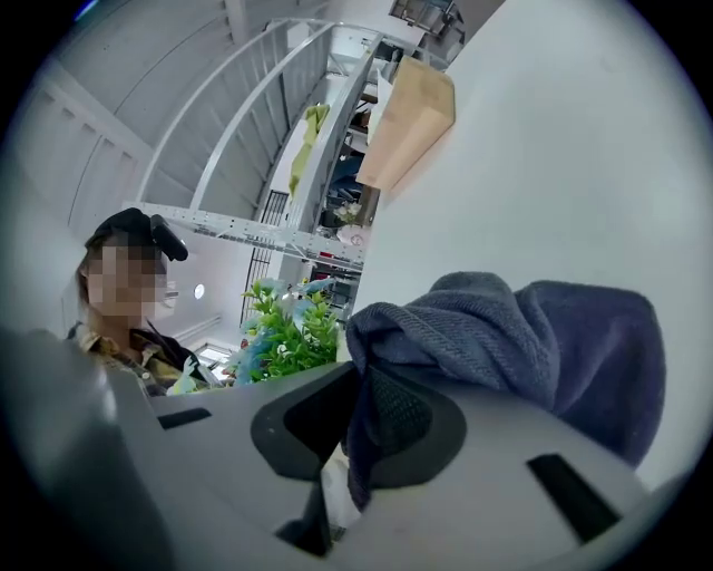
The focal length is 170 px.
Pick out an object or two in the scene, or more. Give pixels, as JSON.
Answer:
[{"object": "dark blue cloth", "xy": [535, 335]}]

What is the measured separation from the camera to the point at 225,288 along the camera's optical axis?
522.0cm

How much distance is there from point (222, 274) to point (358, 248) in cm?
678.0

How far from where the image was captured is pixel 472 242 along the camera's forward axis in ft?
0.373

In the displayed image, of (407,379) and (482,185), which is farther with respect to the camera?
(482,185)

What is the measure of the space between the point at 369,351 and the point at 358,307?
0.331 m

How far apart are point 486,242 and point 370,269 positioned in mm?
299

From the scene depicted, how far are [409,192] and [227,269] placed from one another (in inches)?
276.03

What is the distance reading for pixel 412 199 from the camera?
9.20 inches

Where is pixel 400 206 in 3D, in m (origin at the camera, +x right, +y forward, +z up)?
(0.068, 0.278, 0.131)

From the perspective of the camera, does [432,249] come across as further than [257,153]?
No

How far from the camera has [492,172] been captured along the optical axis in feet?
0.316

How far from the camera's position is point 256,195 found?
98.1cm

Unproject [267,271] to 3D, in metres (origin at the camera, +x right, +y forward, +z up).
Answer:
(-3.760, 6.214, 0.391)

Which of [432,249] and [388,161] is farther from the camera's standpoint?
[388,161]

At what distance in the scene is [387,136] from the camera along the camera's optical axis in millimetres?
191

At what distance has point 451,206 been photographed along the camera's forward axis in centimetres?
14.4

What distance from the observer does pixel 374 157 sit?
0.245m
